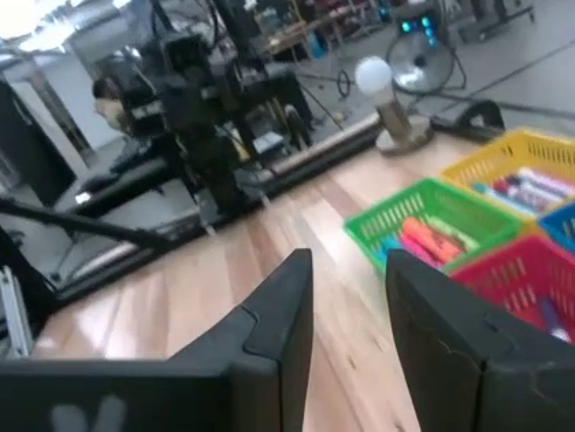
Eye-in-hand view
In the left-right direction, the green basket at (431, 198) is displaced from the claw by 4.9 inches to the right.
Moving straight along its axis, the tool tip reaches the level of the green basket at (431, 198) after 13.8 inches.
Looking down the gripper's axis, the fingertips are behind the orange marker at (431, 239) by 11.2 inches.
I need to move sideways to line up with the orange marker at (431, 239), and the move is 4.3 inches to the right.
